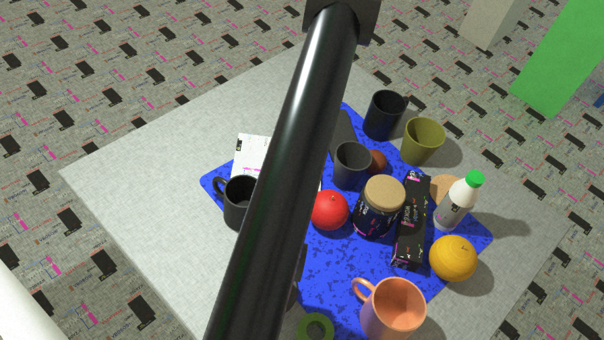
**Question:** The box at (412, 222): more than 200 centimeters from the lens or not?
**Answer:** No.

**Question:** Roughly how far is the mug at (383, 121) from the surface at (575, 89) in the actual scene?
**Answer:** 175.5 centimeters.

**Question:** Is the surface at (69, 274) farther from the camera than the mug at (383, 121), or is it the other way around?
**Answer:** The surface at (69, 274).

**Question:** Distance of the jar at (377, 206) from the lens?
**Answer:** 78.9 centimeters.

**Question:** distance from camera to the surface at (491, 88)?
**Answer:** 251.4 centimeters.

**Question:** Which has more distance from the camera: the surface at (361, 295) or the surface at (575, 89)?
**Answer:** The surface at (575, 89).

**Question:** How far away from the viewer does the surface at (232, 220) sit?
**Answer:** 82.3 centimeters.

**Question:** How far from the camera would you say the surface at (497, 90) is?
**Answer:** 251.1 centimeters.

